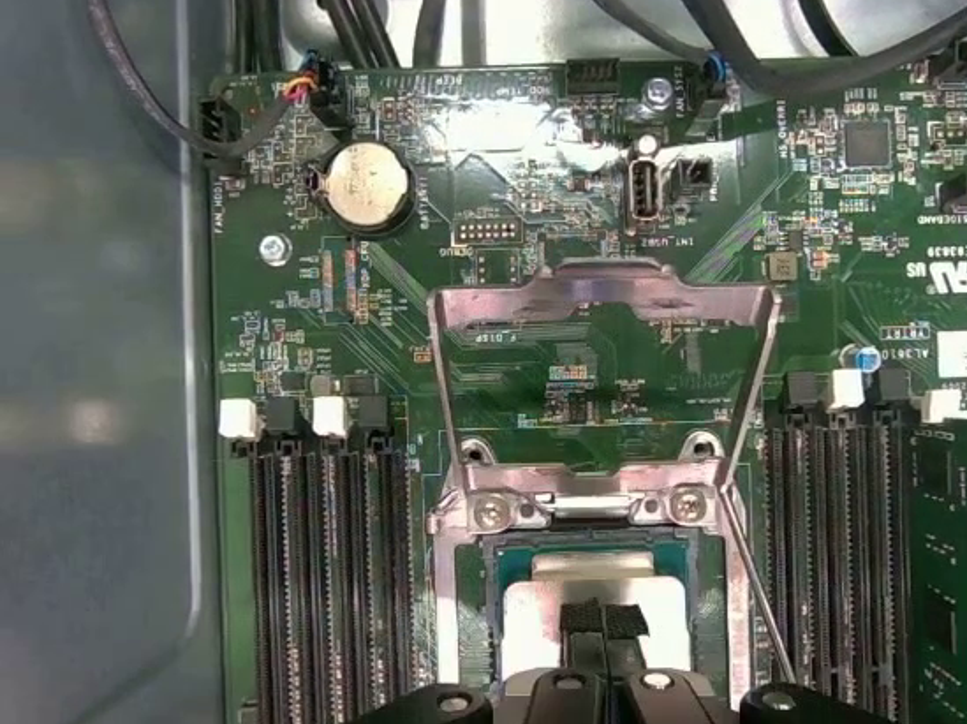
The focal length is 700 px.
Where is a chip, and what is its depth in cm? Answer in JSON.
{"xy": [867, 136], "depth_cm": 17.3}
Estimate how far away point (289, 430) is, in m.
0.154
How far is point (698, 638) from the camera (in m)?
0.169
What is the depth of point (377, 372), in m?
0.171
